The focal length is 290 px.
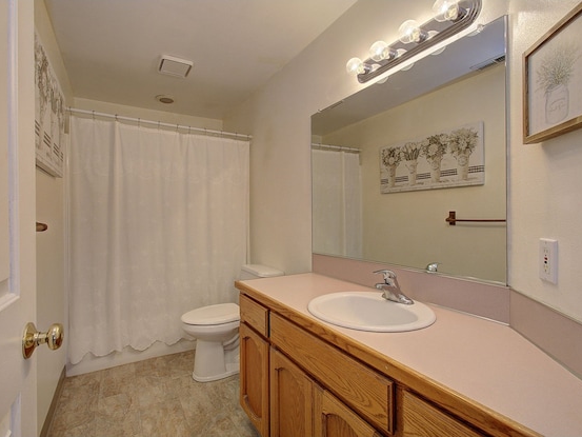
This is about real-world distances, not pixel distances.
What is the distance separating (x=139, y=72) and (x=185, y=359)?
2.42 metres

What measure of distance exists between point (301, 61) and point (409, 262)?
1.61 metres

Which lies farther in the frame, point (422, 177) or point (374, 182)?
point (374, 182)

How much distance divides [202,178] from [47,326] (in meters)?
1.55

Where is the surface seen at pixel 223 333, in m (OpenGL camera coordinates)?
(-0.49, -0.82, -2.06)

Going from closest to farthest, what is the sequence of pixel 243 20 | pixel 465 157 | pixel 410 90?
pixel 465 157, pixel 410 90, pixel 243 20

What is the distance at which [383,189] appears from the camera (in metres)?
1.56

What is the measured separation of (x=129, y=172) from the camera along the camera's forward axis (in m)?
2.32

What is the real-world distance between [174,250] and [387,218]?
5.98 feet

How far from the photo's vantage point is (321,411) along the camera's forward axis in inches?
40.2

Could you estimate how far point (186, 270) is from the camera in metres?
2.54

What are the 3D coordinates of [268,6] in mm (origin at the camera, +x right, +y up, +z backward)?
(-131, 1215, -1663)

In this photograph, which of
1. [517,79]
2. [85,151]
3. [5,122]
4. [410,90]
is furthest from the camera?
[85,151]

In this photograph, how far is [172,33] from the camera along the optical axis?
1.85 meters

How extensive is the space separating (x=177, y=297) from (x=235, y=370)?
2.60ft

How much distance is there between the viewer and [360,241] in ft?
5.45

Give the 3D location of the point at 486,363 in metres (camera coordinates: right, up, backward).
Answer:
(0.49, -0.37, -0.76)

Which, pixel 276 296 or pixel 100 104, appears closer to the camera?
pixel 276 296

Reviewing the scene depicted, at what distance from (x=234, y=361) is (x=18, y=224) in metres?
2.05

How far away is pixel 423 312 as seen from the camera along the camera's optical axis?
3.63 ft

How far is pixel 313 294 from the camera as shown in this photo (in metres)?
1.42

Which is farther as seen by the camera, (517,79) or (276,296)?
(276,296)

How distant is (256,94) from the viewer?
2.75m
